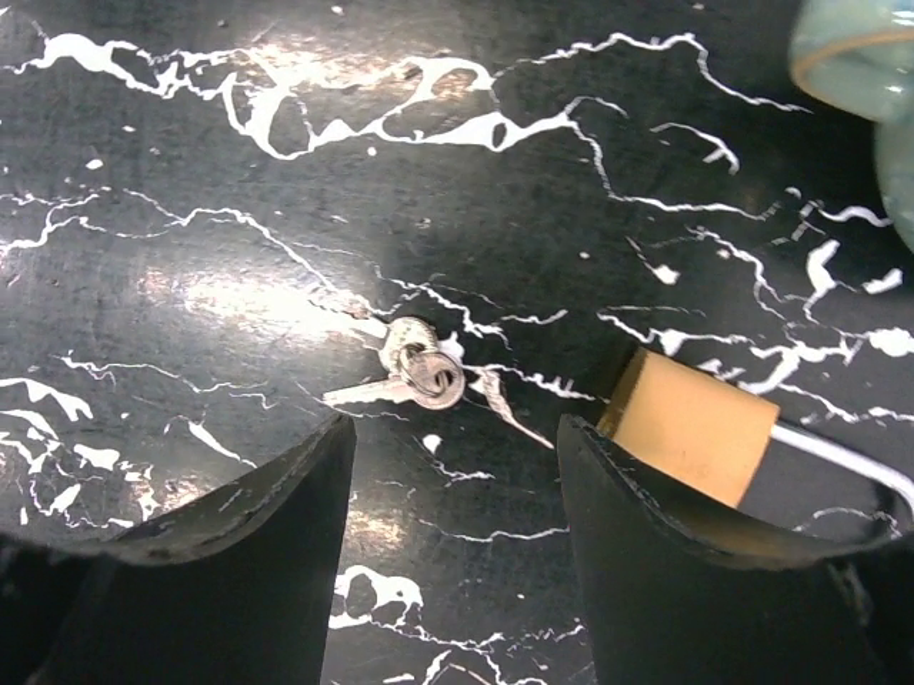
Centering the tool tip on the teal mug calls for a sideways translation of 3 in to the right.
Along the tool axis, the teal mug sits beyond the tool tip by 1 in.
